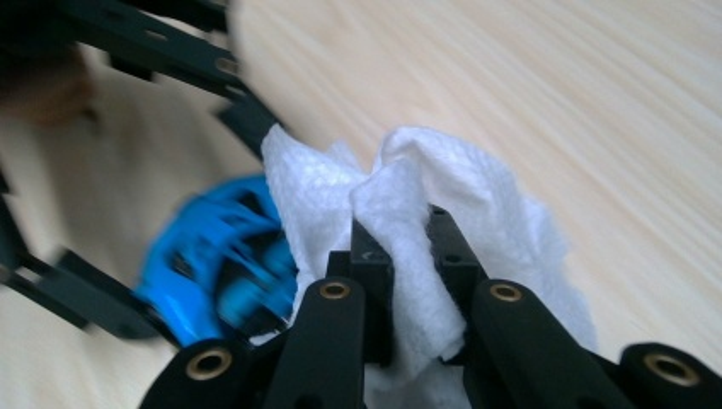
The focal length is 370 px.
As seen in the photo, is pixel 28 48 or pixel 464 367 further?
pixel 28 48

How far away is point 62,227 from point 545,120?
0.720 ft

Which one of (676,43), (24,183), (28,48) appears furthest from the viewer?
(676,43)

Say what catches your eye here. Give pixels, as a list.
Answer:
- crumpled white wipe (426, 186)

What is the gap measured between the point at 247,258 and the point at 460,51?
0.15 meters

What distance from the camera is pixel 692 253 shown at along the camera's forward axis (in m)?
0.14

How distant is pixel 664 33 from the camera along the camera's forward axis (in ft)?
0.66

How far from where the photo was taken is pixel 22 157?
0.17 m

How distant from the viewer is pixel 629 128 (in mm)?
172

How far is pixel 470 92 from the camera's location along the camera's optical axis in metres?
0.18

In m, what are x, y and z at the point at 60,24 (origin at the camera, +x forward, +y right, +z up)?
(0.103, -0.084, 0.050)

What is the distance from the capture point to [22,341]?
132 millimetres

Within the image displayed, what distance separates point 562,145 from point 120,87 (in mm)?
221

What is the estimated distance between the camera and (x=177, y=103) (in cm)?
18.5

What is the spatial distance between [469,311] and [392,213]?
0.03 meters

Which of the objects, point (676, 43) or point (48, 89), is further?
point (676, 43)

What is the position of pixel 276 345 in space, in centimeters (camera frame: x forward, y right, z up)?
(6.4, -1.4, -2.4)

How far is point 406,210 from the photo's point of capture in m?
0.09
